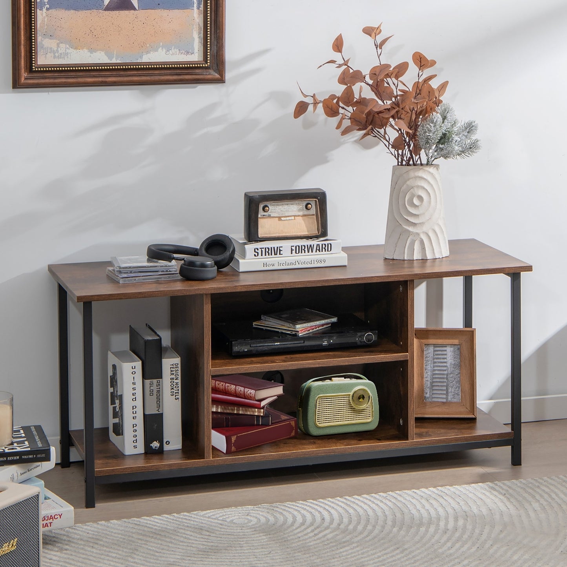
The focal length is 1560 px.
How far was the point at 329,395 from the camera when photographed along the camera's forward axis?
4.76m

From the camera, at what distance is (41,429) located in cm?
431

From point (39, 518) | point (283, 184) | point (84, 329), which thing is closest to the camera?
point (39, 518)

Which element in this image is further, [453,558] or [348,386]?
[348,386]

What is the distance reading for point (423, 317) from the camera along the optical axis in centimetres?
550

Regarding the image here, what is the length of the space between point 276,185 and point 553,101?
3.49 ft

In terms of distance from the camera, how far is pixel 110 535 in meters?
4.07

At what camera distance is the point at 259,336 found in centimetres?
464

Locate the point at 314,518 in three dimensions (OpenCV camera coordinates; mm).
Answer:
(83, 637, 4233)

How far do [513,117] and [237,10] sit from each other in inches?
43.6

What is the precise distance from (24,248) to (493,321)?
5.84ft

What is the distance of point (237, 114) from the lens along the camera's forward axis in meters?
5.01

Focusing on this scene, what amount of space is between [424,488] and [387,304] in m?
0.62

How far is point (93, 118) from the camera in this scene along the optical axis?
15.7ft

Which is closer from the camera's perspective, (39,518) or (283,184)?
(39,518)

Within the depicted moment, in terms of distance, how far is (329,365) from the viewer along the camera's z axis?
457cm

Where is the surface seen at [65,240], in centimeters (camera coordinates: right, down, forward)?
(-68, -13, 487)

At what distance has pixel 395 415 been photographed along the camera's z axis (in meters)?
4.89

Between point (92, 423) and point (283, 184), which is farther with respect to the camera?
point (283, 184)

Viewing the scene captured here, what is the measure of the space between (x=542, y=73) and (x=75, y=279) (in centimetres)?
193

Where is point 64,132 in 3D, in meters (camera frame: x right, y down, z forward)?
(-0.67, -0.46, 4.76)

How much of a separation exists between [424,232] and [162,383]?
934mm

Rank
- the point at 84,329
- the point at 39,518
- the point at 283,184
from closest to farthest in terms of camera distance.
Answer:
the point at 39,518
the point at 84,329
the point at 283,184
